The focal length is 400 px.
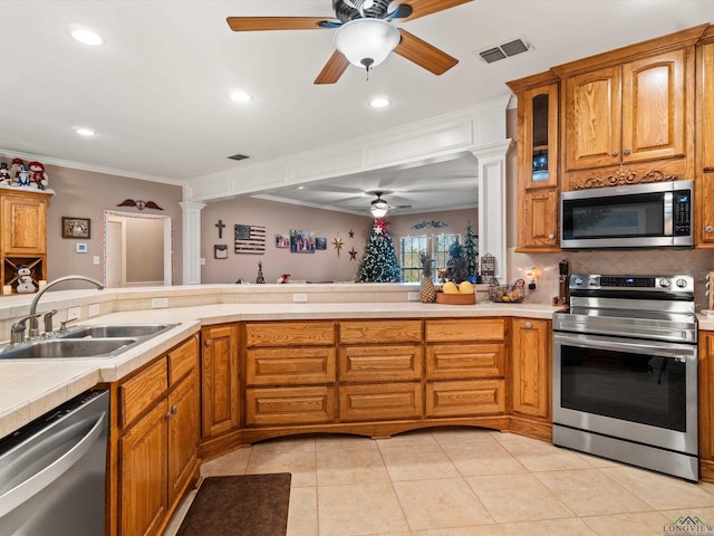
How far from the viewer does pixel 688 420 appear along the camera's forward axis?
2.26m

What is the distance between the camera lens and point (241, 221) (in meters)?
7.45

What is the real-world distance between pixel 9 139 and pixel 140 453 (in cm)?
477

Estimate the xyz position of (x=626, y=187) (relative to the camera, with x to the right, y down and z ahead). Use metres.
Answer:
(1.76, -0.53, 2.64)

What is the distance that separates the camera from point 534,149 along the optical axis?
305 centimetres

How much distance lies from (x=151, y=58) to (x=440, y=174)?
429 cm

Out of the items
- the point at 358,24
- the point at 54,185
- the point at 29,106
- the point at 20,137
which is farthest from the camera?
the point at 54,185

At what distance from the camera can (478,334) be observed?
9.50 ft

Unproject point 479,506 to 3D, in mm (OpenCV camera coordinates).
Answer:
(614, 1198, 2031)

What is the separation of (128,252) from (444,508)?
804cm

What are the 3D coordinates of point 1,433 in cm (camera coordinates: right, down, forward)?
(-77, 36, 88)

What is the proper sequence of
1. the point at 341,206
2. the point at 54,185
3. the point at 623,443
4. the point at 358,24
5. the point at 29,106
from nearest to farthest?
the point at 358,24 → the point at 623,443 → the point at 29,106 → the point at 54,185 → the point at 341,206

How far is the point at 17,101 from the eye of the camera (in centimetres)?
347

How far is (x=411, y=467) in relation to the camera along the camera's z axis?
7.99 ft

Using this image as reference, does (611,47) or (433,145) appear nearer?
(611,47)

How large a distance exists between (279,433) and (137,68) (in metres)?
2.79

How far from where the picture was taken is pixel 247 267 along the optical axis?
755 cm

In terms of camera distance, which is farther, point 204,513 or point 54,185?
point 54,185

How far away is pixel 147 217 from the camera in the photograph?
6250mm

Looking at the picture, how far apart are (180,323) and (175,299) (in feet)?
2.82

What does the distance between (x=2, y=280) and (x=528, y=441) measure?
5.64 meters

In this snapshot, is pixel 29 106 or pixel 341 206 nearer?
pixel 29 106

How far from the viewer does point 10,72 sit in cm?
296
